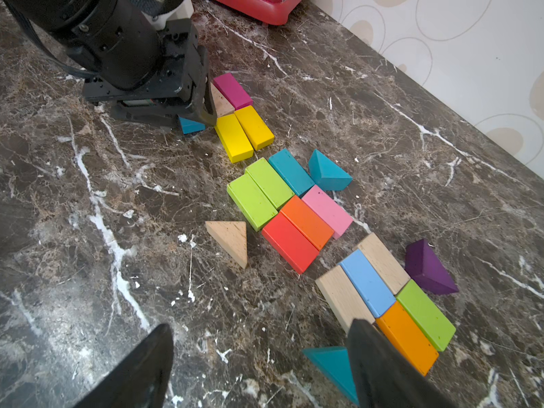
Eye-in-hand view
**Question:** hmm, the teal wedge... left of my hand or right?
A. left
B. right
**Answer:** B

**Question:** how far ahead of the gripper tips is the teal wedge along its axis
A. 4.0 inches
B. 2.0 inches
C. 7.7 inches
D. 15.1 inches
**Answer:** B

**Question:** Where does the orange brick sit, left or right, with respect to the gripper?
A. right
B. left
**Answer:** A

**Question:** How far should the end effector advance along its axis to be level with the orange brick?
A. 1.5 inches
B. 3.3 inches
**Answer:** B

